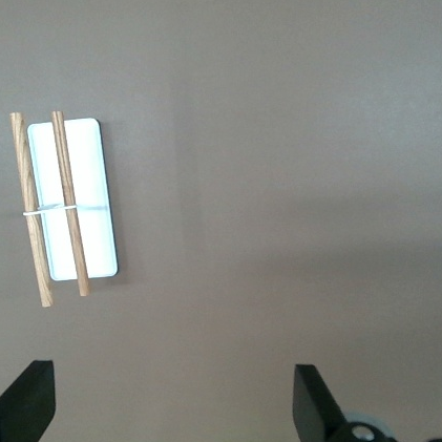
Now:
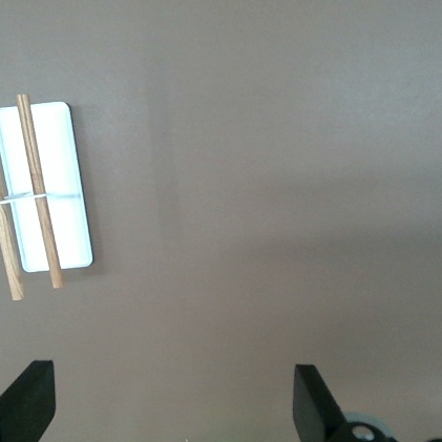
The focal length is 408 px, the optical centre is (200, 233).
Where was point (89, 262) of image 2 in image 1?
[114, 272]
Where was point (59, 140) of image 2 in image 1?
[89, 154]
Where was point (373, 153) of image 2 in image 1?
[393, 169]
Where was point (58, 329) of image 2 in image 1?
[83, 336]
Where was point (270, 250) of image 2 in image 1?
[290, 263]
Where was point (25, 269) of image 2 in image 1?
[53, 277]
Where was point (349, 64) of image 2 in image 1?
[369, 82]
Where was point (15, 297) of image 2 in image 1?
[44, 304]
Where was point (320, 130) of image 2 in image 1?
[341, 146]
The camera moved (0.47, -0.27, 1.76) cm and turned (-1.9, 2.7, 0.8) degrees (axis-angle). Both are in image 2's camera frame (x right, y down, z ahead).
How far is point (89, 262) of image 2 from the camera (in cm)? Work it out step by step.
In image 1: (114, 272)
Lens distortion: small
Without the rotation = (114, 272) rotated by (1.9, -2.7, -0.8) degrees = (94, 260)
Disparity in x = 94 - 89 = 5 px, too small to triangulate
Depth: about 61.8 cm
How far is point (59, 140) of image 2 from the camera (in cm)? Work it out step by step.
In image 1: (89, 154)
Lens distortion: small
Without the rotation = (89, 154) rotated by (1.9, -2.7, -0.8) degrees = (66, 140)
Disparity in x = 66 - 59 = 7 px, too small to triangulate
Depth: about 58.0 cm
